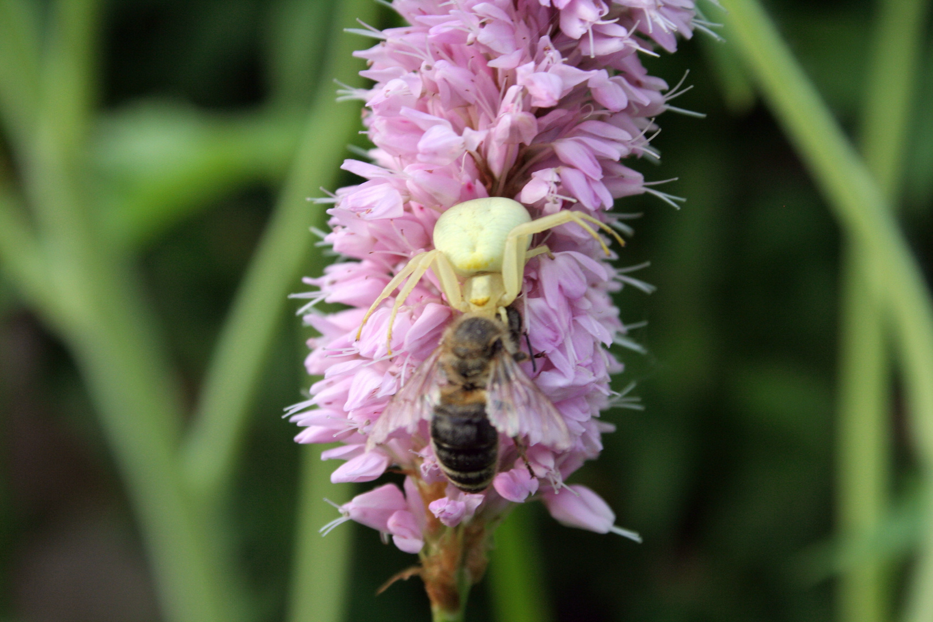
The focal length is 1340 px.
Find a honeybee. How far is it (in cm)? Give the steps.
Pixel: (474, 400)
Edges: (433, 447), (520, 316)
Size in the image = sqrt((520 - 433)^2 + (447 - 316)^2) = 157 px
True size: about 1.1 cm
Distance from the camera = focal length * true size / size in the image = 1340 * 1.1 / 157 = 9.4 cm
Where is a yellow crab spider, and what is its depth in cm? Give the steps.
Pixel: (481, 254)
Edges: (356, 333), (586, 213)
Size in the image = sqrt((586 - 356)^2 + (333 - 213)^2) = 259 px
True size: about 1.9 cm
Distance from the camera = focal length * true size / size in the image = 1340 * 1.9 / 259 = 9.8 cm
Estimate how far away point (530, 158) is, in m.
0.10
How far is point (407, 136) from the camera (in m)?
0.10
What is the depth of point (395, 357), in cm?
10.1
